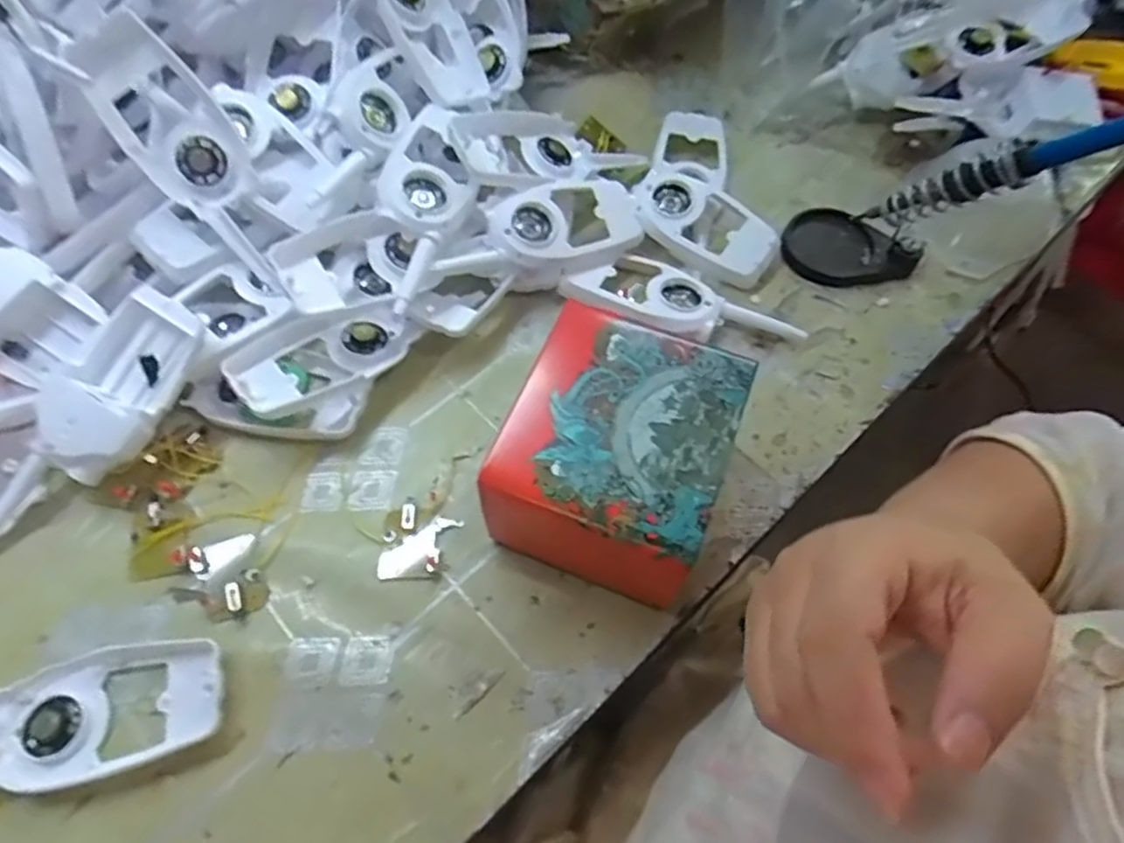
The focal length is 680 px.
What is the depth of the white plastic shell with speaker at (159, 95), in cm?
41.7
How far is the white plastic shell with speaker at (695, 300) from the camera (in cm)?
46.1
